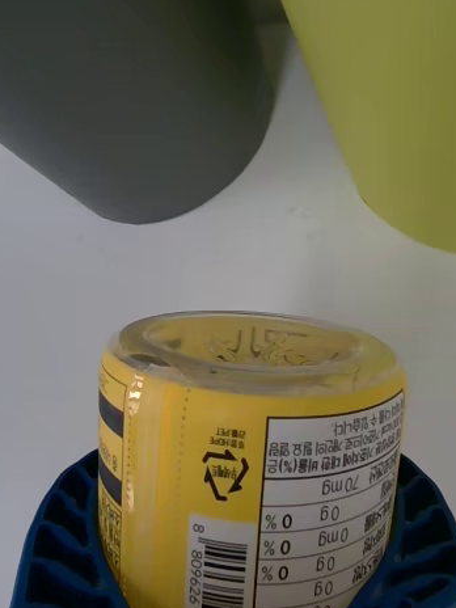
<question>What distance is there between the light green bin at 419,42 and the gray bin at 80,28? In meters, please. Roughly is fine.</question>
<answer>0.13 meters</answer>
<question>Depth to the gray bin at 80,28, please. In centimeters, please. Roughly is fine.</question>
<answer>20 centimeters</answer>
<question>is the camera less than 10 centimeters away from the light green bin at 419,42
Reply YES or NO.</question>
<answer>NO</answer>
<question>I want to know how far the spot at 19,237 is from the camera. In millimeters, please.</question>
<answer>368 millimeters</answer>
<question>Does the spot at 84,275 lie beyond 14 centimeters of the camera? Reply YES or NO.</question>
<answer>YES</answer>
